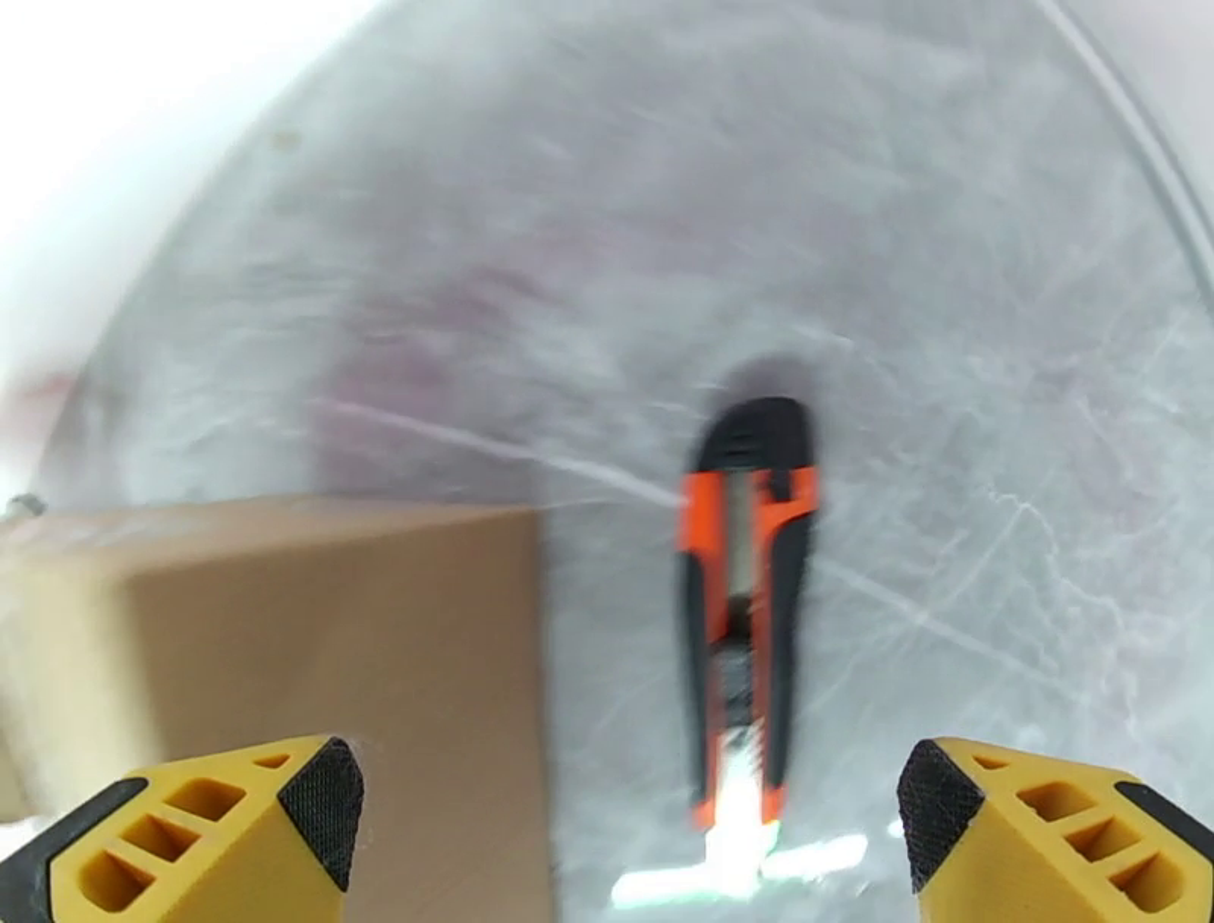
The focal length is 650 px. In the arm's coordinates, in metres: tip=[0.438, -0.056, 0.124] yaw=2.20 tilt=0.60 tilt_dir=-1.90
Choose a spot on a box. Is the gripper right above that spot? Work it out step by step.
Box: pixel (179, 632)
Going straight down, the gripper lands at: (760, 631)
Gap right in the picture ~ -0.084 m
Gap up in the picture ~ 0.018 m
Picture right, in the arm's axes = (cos(yaw), sin(yaw)) = (cos(2.20), sin(2.20)) = (-0.589, 0.808)
Picture up, in the arm's axes = (-sin(yaw), cos(yaw)) = (-0.808, -0.589)
Move = gap right * picture right + gap up * picture up = -0.084 * (-0.589, 0.808) + 0.018 * (-0.808, -0.589) = (0.035, -0.078) m
Target = tip + move = (0.438, -0.056) + (0.035, -0.078) = (0.473, -0.134) m
Distance to move = sqrt(0.035**2 + (-0.078)**2) = 0.085 m
Lined up (within 0.02 m)? 0.085 >= 0.02, so no
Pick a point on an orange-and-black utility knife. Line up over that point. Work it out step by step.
Orange-and-black utility knife: pixel (751, 478)
Going straight down, the gripper lands at: (760, 631)
Gap right in the picture ~ -0.003 m
Gap up in the picture ~ 0.045 m
Picture right, in the arm's axes = (cos(yaw), sin(yaw)) = (cos(2.20), sin(2.20)) = (-0.589, 0.808)
Picture up, in the arm's axes = (-sin(yaw), cos(yaw)) = (-0.808, -0.589)
Move = gap right * picture right + gap up * picture up = -0.003 * (-0.589, 0.808) + 0.045 * (-0.808, -0.589) = (-0.035, -0.029) m
Target = tip + move = (0.438, -0.056) + (-0.035, -0.029) = (0.403, -0.085) m
Distance to move = sqrt((-0.035)**2 + (-0.029)**2) = 0.045 m
Lined up to begin with (within 0.02 m)? 0.045 >= 0.02, so no
